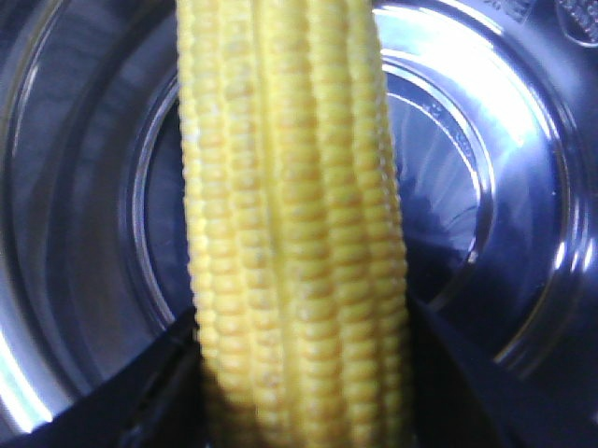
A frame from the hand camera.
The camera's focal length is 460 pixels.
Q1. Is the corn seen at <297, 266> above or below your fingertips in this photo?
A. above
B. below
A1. A

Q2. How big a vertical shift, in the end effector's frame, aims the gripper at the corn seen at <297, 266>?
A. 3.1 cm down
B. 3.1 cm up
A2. B

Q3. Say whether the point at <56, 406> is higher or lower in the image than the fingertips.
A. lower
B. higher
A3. A

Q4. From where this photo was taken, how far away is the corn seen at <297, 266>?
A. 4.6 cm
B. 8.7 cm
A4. B

